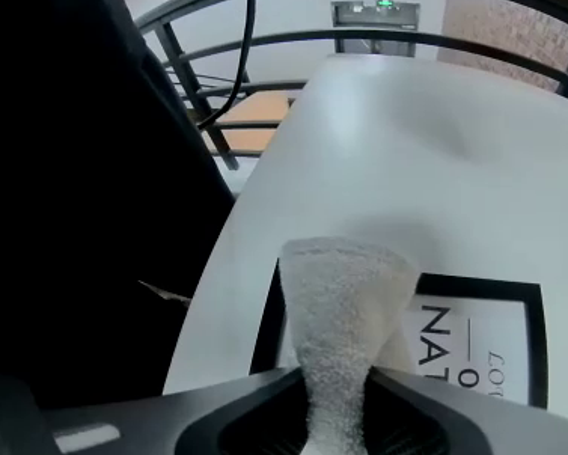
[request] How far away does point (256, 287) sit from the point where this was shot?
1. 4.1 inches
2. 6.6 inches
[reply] 2
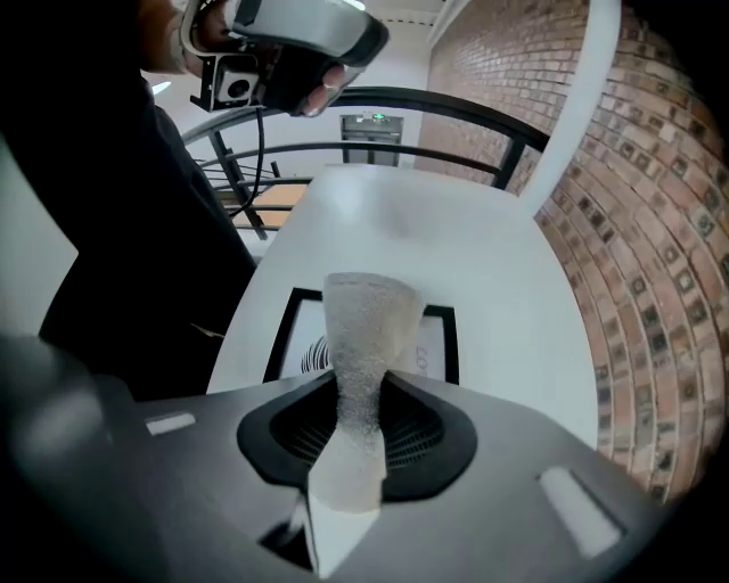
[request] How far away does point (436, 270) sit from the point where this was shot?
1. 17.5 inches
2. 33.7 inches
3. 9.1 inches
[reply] 3
